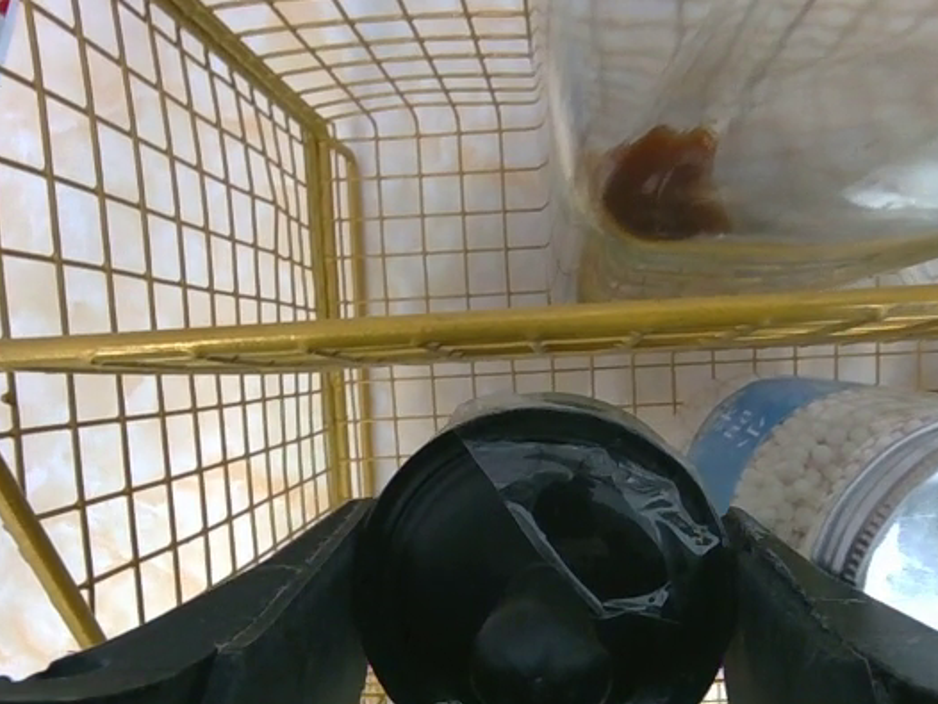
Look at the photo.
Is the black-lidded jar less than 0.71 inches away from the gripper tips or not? no
